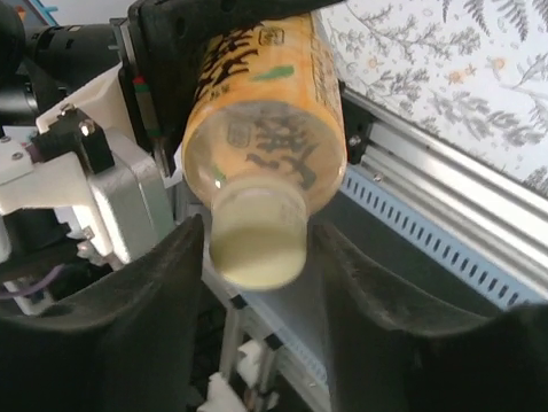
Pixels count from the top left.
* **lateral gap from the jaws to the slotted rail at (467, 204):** 8.2 inches to the right
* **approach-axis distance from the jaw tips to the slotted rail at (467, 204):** 7.2 inches
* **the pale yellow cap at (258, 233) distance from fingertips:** 0.8 inches
